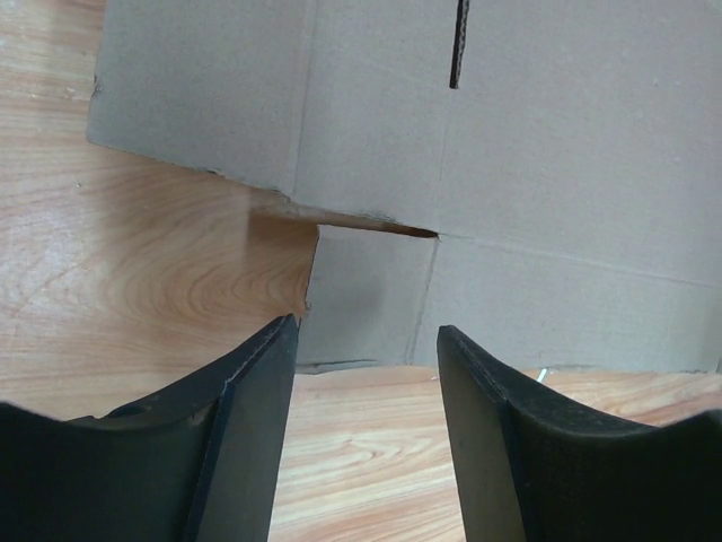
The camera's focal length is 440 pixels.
Relative to the camera, pixel (522, 35) is deeper than pixel (91, 486) by 14.8 centimetres.
The range from the camera to pixel (172, 378) is 17.0 centimetres.
Pixel (324, 456) has a depth from the camera of 20.9 centimetres.
The depth of pixel (443, 443) is 24.3 centimetres.
